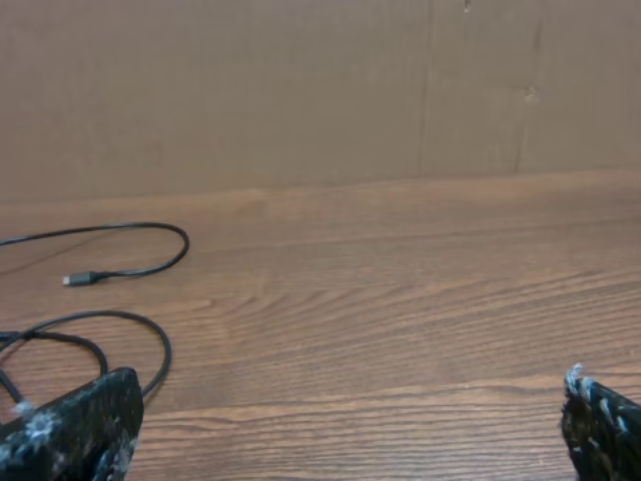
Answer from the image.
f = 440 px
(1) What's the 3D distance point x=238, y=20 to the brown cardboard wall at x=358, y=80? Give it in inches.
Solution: 6.2 inches.
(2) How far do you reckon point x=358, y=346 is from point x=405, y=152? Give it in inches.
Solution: 13.5 inches.
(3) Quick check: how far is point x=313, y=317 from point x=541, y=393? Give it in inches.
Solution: 7.2 inches.
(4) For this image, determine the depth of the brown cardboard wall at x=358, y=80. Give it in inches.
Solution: 21.6 inches.
